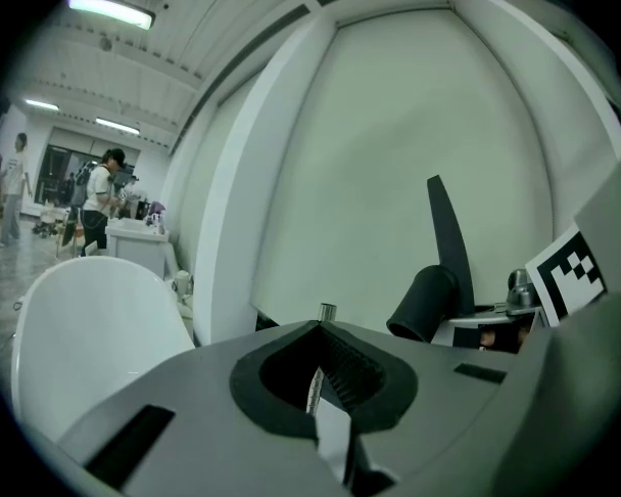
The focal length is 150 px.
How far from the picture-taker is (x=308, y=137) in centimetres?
48.3

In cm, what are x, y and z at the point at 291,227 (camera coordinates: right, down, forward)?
(-6.0, -6.6, 48.2)

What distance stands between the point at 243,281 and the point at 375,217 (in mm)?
457

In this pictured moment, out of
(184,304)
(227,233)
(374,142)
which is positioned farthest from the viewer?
(184,304)

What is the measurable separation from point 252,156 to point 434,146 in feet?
1.702

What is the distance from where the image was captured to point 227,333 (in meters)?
0.479

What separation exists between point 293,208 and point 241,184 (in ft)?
0.590

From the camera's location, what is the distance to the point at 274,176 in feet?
1.687

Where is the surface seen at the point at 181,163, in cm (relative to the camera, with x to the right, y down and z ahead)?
(-166.9, -108.3, 149.4)

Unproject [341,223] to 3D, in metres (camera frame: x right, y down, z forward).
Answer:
(0.080, -0.065, 0.389)

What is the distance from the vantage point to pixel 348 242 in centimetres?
37.4

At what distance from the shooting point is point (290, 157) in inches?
20.41

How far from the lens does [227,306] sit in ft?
1.542

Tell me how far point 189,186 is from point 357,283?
2044mm

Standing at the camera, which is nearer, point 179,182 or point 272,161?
point 272,161

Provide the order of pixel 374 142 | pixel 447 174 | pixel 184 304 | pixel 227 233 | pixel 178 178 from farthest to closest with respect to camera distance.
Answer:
pixel 178 178, pixel 184 304, pixel 227 233, pixel 374 142, pixel 447 174

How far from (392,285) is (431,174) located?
0.271m

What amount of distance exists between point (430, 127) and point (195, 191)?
5.815ft

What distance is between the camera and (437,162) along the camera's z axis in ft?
0.869

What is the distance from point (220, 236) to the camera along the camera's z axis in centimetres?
41.9

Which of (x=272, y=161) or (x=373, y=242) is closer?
(x=373, y=242)

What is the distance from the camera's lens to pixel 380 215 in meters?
0.336
